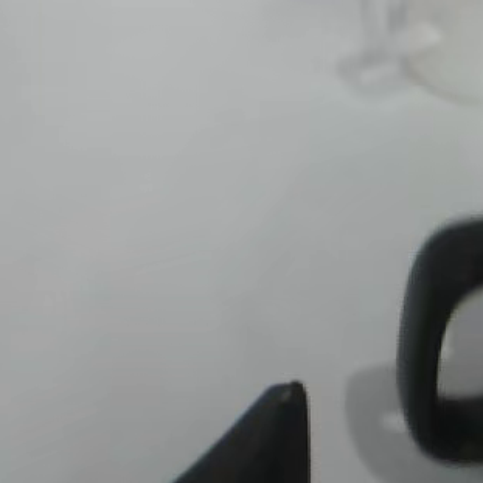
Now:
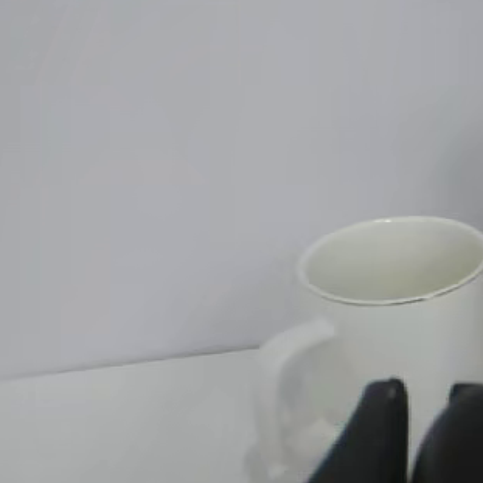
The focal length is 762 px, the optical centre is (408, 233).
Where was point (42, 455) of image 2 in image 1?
[137, 39]
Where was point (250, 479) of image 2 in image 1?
[339, 83]
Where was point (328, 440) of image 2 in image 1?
[425, 44]
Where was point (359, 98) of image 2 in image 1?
out of view
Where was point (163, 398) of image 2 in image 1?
[256, 16]
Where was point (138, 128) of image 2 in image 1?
out of view
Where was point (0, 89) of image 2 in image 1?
out of view
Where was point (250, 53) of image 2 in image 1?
out of view
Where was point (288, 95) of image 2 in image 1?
out of view
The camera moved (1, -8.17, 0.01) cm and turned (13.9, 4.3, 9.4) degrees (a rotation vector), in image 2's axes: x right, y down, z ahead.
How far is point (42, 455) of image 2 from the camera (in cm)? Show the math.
Same point in image 1: (137, 39)
Lens distortion: small
With the camera's turn undone = (137, 39) rotated by (-13.9, -4.3, -9.4) degrees = (65, 276)
Shift in y = 276 - 455 = -179 px
Pixels from centre = 276 - 233 = 43 px
Depth = (focal length × move down - pixels from centre × move ahead) / shift = (762 × (-8.17) - 43 × 0.01) / (-179) = (-6225.54 - 0.43) / (-179) = -6225.97 / (-179) = 34.8 cm
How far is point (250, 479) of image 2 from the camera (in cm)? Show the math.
Same point in image 1: (339, 83)
Lens distortion: small
With the camera's turn undone = (339, 83) rotated by (-13.9, -4.3, -9.4) degrees = (274, 286)
Shift in y = 286 - 479 = -193 px
Pixels from centre = 286 - 233 = 53 px
Depth = (focal length × move down - pixels from centre × move ahead) / shift = (762 × (-8.17) - 53 × 0.01) / (-193) = (-6225.54 - 0.53) / (-193) = -6226.07 / (-193) = 32.3 cm
